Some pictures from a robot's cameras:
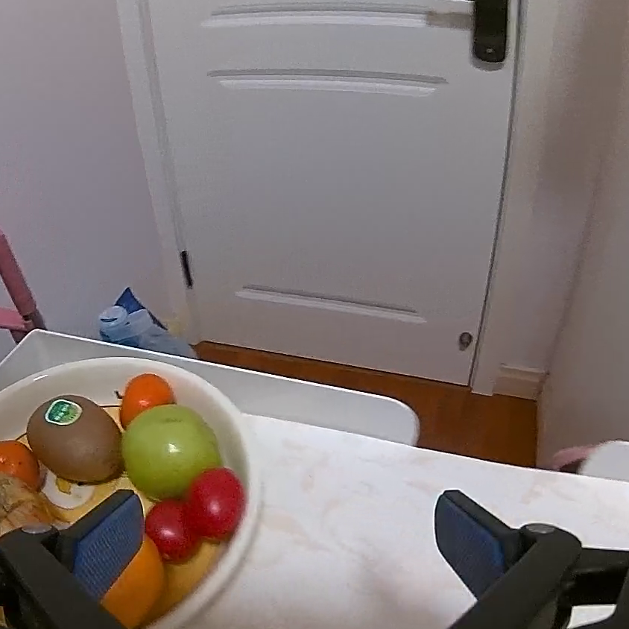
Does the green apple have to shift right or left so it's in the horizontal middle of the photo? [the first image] right
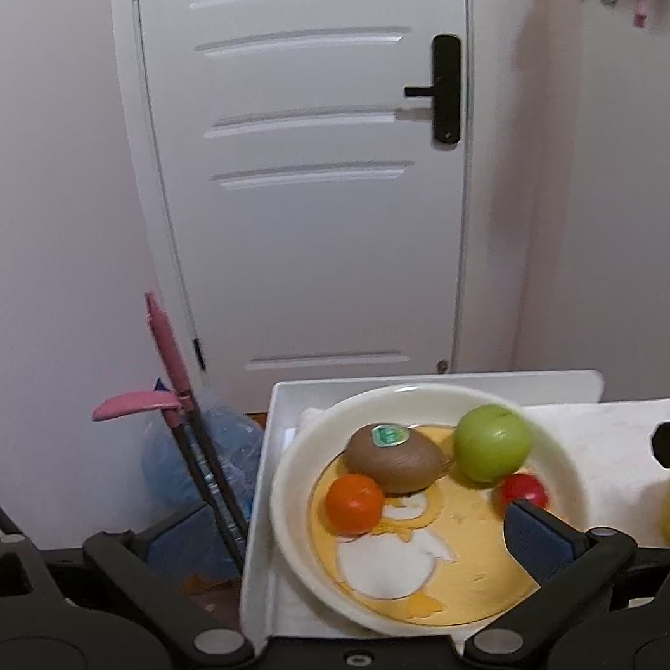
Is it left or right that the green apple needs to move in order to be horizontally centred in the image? left
